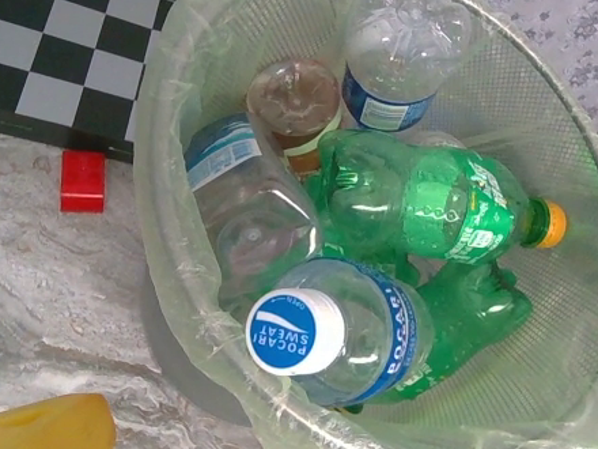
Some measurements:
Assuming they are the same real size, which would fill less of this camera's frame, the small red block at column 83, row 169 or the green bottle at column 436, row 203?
the small red block
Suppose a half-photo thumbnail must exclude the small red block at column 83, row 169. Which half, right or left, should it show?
right
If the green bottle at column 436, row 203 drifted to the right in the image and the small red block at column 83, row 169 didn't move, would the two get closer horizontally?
no
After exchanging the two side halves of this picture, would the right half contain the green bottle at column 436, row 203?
no
